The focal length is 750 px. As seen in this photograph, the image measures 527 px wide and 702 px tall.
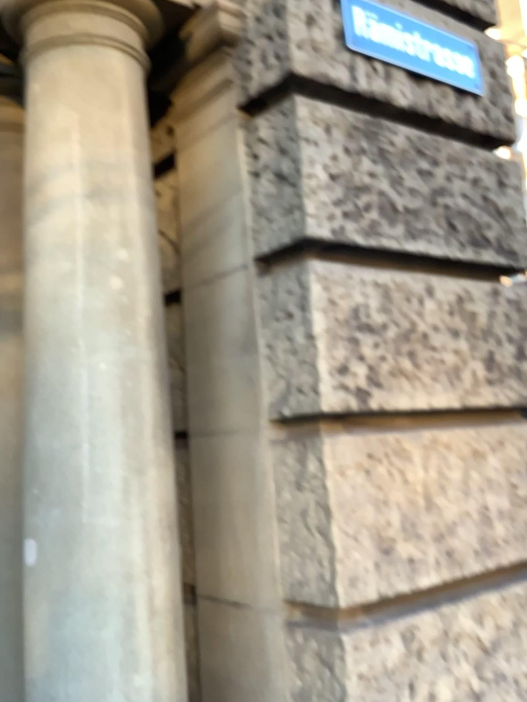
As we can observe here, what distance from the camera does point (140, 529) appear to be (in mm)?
1952

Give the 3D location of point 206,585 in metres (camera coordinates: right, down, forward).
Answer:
(-0.18, 0.74, 2.44)

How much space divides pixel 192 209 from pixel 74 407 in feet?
3.09

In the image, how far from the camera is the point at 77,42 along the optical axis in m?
2.14

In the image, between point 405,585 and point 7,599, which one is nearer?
point 405,585

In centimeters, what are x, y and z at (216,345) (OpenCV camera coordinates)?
(-15, -2, 246)

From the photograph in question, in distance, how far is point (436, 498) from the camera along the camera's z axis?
91.4 inches

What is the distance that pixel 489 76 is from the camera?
2.86 m

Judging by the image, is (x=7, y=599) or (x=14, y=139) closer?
(x=7, y=599)

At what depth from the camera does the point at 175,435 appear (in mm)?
2661

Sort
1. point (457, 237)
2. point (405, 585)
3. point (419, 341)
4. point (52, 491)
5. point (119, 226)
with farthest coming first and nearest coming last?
point (457, 237) > point (419, 341) > point (405, 585) > point (119, 226) > point (52, 491)

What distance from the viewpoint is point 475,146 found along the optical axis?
2.76 m

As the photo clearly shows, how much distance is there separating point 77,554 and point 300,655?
686 mm

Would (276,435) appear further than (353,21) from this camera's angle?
No

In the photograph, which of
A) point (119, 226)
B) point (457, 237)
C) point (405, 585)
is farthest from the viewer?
point (457, 237)

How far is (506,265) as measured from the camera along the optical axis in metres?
2.75

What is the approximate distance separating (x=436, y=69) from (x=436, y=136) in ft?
0.81

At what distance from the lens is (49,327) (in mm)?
1961

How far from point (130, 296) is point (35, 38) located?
2.67 feet

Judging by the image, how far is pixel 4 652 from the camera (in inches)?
94.0

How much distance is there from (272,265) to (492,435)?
3.14 ft

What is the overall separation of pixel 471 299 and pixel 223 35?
122cm

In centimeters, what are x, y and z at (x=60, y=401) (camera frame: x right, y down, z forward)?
(-52, 13, 195)
